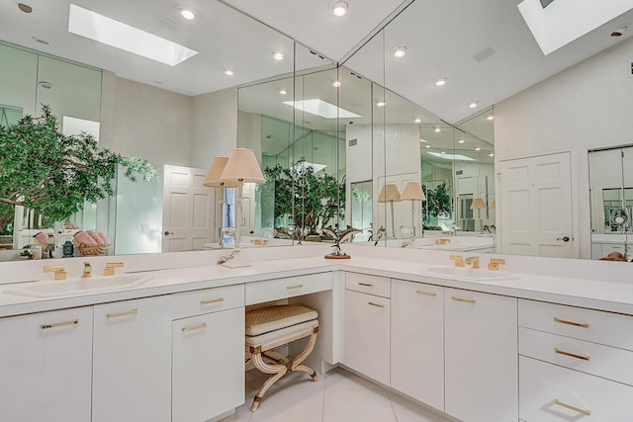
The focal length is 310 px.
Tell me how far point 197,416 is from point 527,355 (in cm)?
167

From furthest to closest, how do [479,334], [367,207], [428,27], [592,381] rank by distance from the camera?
[367,207] > [428,27] > [479,334] > [592,381]

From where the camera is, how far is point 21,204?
1.60 metres

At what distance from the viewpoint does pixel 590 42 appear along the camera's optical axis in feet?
5.51

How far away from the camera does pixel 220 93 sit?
8.02 feet

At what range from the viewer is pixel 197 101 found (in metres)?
2.26

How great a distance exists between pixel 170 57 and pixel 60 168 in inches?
40.1

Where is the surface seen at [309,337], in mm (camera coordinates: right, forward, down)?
(-62, 2568, 1050)

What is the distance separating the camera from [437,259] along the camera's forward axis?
2.37 m

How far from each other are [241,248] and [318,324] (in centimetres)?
85

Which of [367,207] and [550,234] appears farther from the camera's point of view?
[367,207]

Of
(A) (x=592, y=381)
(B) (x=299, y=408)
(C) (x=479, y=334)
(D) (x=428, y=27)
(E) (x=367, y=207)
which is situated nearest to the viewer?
(A) (x=592, y=381)

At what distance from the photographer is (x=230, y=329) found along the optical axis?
5.82ft

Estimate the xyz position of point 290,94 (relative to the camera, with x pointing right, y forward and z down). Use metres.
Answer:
(-0.26, 3.03, -1.14)

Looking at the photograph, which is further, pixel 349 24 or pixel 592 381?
pixel 349 24

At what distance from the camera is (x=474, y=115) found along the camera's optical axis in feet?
7.38

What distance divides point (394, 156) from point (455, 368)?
181 cm

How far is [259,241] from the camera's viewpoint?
265 cm

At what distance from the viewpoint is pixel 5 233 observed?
1.55m

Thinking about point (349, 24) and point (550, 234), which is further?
point (349, 24)

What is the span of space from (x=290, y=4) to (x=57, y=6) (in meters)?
1.51

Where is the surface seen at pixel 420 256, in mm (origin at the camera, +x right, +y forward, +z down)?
(836, 2479, 364)

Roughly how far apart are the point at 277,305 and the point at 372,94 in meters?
2.20
